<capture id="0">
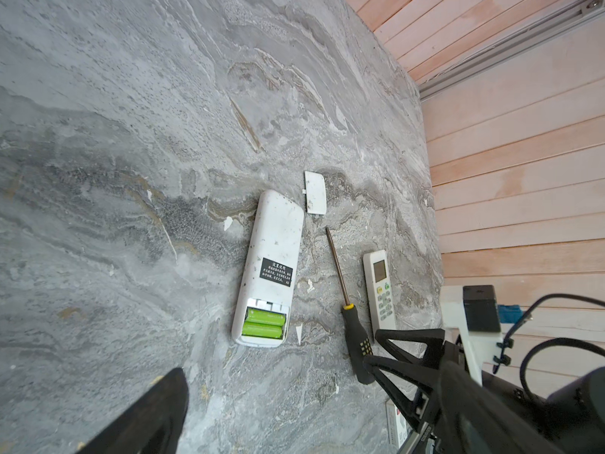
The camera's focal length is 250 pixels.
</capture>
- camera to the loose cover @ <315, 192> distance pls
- Approx. 31.2 cm
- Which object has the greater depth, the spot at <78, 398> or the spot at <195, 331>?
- The spot at <195, 331>
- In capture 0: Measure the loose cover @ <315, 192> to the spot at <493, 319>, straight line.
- Approx. 21.4 cm
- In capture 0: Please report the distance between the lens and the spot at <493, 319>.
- Approx. 21.2 cm
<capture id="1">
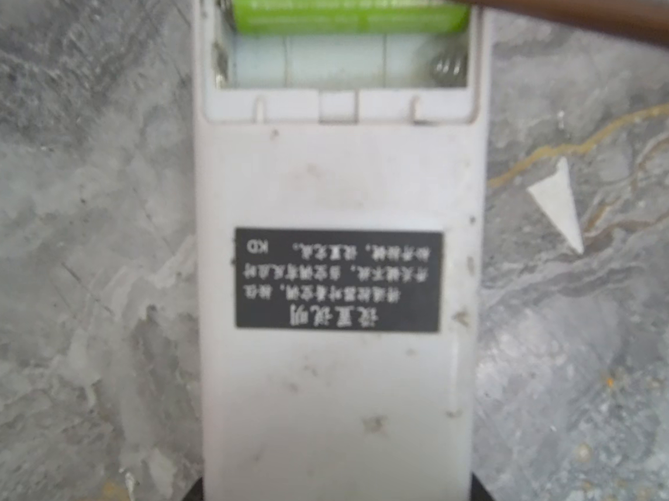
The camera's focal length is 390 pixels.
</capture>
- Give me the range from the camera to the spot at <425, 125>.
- Approx. 6.9 cm
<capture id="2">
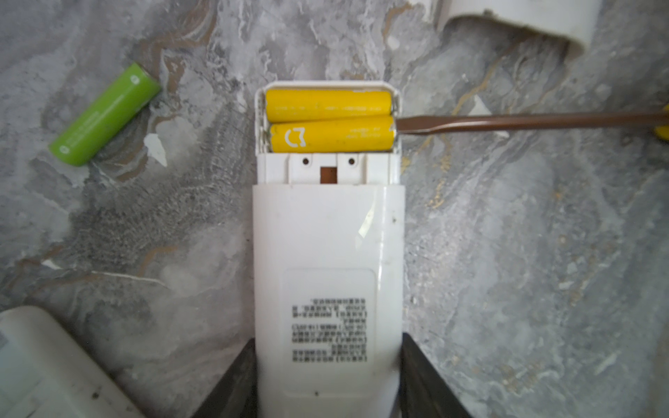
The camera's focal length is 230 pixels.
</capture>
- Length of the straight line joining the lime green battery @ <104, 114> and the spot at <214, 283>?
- Approx. 7.0 cm
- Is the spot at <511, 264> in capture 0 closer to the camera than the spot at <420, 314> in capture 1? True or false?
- False
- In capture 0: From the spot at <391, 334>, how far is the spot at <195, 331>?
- Approx. 22.7 cm
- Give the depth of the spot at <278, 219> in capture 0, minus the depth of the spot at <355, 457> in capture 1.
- 17.7 cm
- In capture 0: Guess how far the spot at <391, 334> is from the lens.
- Approx. 30.6 cm
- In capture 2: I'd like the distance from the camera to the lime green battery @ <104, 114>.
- Approx. 8.4 cm
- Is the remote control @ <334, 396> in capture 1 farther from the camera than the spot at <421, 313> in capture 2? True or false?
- False
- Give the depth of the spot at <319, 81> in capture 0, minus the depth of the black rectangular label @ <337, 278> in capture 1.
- 29.0 cm
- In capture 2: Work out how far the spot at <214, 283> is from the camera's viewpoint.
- Approx. 9.7 cm
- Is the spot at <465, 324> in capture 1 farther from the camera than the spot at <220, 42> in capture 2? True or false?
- False
